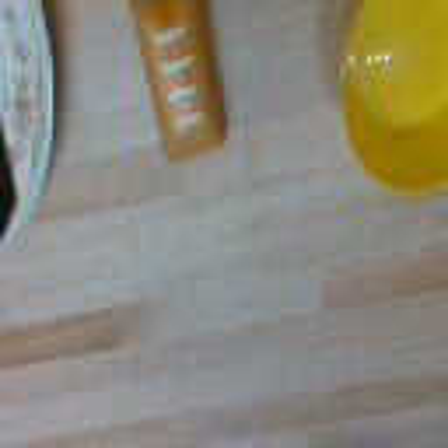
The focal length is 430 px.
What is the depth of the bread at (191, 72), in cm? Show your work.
Physical size ~ 5.1 cm
Edge pixels: (147, 82), (216, 67)
Size in pixels = sqrt((216 - 147)**2 + (82 - 67)**2) = 71 px
Distance = focal length * physical size / size in pixels = 430 * 5.1 / 71 = 30.9 cm
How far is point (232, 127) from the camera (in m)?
0.347
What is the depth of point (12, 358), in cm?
43.0
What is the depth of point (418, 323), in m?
0.407
